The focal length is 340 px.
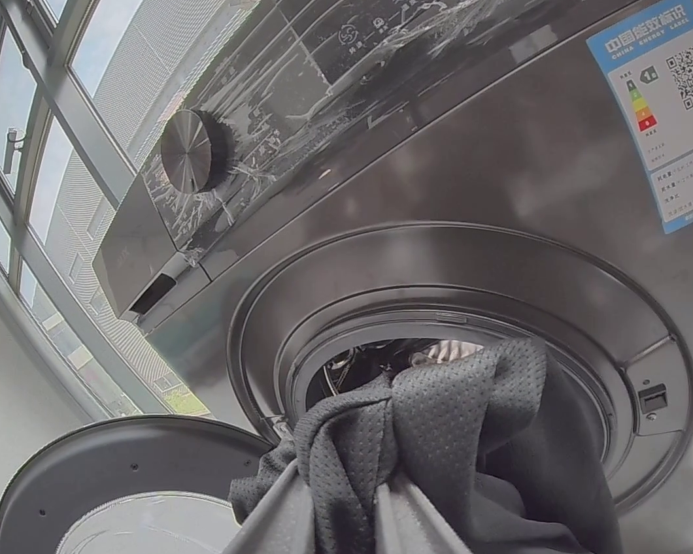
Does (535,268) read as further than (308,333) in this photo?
No

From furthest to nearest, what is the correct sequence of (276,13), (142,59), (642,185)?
(142,59) > (276,13) > (642,185)

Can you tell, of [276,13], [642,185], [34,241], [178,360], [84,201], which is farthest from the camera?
[34,241]

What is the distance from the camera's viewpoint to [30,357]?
2.56 metres

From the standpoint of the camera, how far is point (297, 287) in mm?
264

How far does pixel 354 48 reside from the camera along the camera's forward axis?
0.15m

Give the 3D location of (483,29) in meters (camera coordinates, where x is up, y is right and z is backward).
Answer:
(0.114, 0.064, -0.130)

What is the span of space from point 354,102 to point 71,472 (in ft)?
1.42

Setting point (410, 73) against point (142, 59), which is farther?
point (142, 59)

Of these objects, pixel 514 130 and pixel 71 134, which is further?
pixel 71 134

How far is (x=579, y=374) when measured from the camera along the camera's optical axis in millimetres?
209

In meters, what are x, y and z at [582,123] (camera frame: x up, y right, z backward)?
(0.075, 0.115, -0.137)

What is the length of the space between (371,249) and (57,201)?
2381mm

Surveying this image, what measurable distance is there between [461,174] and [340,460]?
154mm

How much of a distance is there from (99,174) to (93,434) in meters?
1.31

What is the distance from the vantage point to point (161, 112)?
3.797 feet

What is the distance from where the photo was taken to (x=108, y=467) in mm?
284

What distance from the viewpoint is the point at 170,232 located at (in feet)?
0.88

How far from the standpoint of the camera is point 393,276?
9.07 inches

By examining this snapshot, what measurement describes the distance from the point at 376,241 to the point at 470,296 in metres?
0.07

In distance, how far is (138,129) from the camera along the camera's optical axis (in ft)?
3.99

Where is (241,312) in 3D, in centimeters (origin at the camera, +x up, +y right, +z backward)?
(-3.2, -9.5, -29.8)

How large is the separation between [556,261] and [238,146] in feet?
0.68
